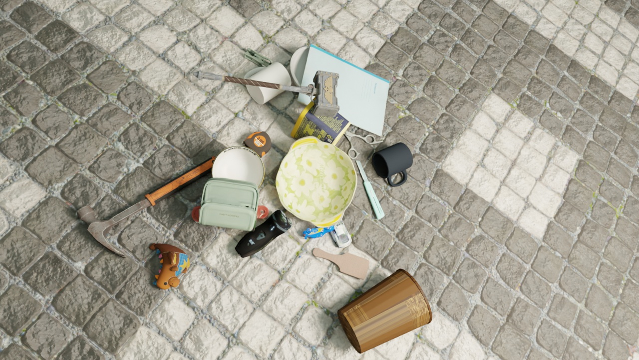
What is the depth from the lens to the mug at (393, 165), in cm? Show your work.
Edge pixels: (376, 173), (412, 157)
True span parallel to the image plane ≈ 10.3 cm
Span in pixels = sqrt((412 - 376)^2 + (173 - 157)^2) = 39 px
Focal length ≈ 460 px
Depth = focal length * true span / span in pixels = 460 * 10.3 / 39 = 121.5 cm
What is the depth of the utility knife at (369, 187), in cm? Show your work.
Edge pixels: (355, 160), (381, 218)
True span parallel to the image plane ≈ 16.1 cm
Span in pixels = sqrt((381 - 355)^2 + (218 - 160)^2) = 64 px
Depth = focal length * true span / span in pixels = 460 * 16.1 / 64 = 115.7 cm
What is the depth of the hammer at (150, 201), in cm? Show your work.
Edge pixels: (77, 214), (214, 160)
True span parallel to the image plane ≈ 32.9 cm
Span in pixels = sqrt((214 - 77)^2 + (214 - 160)^2) = 147 px
Depth = focal length * true span / span in pixels = 460 * 32.9 / 147 = 103.0 cm
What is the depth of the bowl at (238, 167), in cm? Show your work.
Edge pixels: (213, 162), (264, 174)
True span parallel to the image plane ≈ 12.2 cm
Span in pixels = sqrt((264 - 213)^2 + (174 - 162)^2) = 52 px
Depth = focal length * true span / span in pixels = 460 * 12.2 / 52 = 107.9 cm
